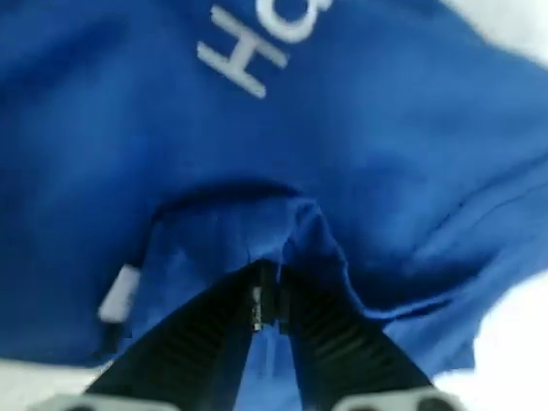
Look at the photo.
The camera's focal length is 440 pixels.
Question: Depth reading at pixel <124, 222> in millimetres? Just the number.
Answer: 135

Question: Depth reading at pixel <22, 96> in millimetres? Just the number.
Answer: 121

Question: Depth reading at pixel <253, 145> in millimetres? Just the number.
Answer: 128

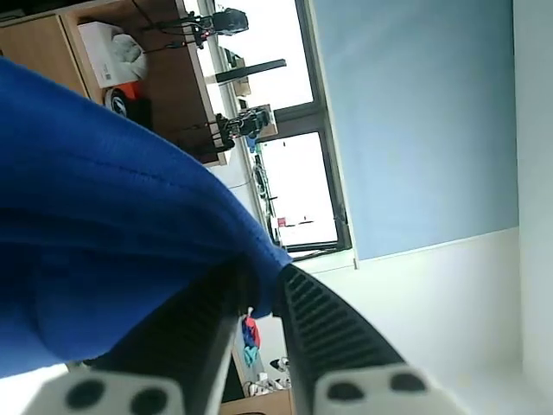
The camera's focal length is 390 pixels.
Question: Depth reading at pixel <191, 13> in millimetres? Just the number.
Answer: 837

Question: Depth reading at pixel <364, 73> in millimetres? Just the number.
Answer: 1917

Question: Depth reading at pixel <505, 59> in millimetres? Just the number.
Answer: 1870

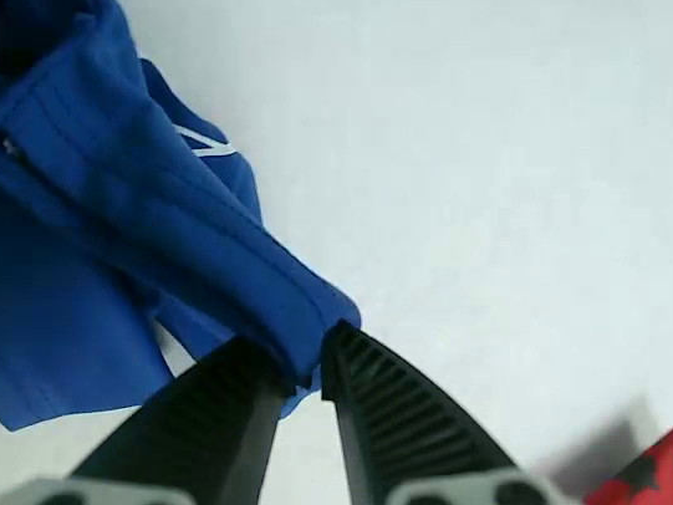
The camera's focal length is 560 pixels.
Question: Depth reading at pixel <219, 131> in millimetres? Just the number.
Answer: 233

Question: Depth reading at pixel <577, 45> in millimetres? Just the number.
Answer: 315

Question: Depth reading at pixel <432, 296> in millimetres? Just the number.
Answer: 274

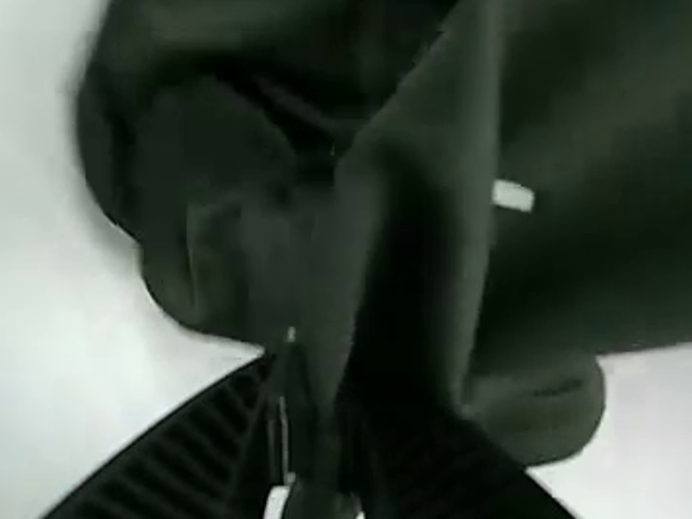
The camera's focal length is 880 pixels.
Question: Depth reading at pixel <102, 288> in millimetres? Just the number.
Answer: 228

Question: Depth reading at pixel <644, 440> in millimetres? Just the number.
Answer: 240

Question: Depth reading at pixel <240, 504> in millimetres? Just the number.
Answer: 102

